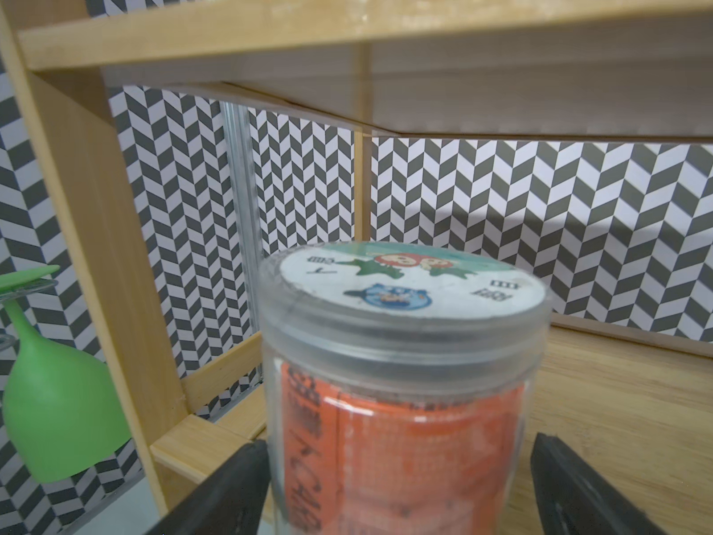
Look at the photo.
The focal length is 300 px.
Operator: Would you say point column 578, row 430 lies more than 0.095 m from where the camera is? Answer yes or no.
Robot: Yes
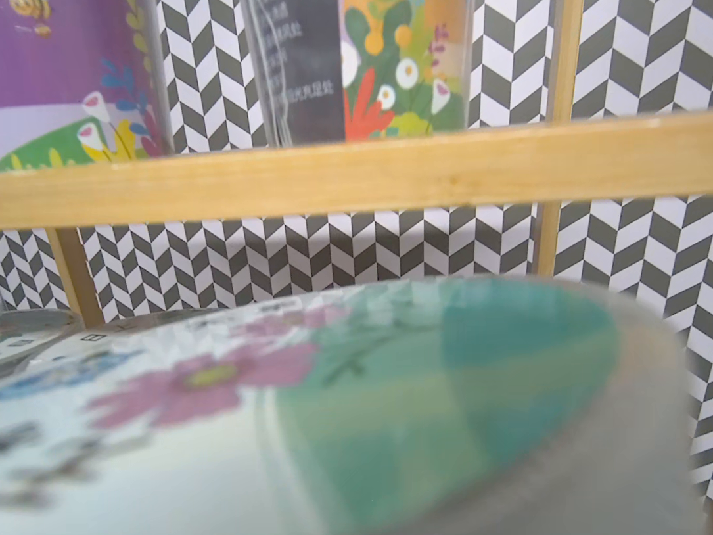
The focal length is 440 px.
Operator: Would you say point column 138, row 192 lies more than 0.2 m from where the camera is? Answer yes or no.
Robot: No
